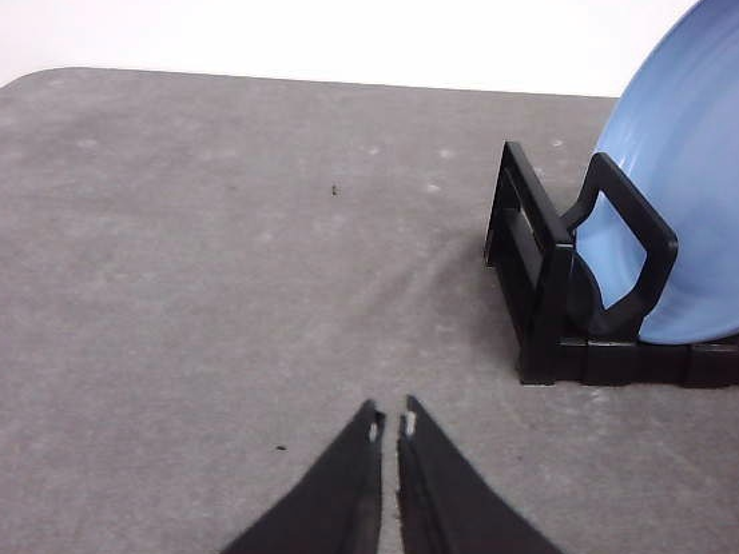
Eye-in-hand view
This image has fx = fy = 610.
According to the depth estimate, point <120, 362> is 30cm from the camera.
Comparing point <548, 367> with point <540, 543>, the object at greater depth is point <548, 367>.
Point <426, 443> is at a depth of 10cm.
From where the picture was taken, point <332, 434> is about 26cm away.
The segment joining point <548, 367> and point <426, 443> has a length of 20cm.
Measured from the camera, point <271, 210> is 44cm away.
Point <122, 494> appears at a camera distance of 24cm.
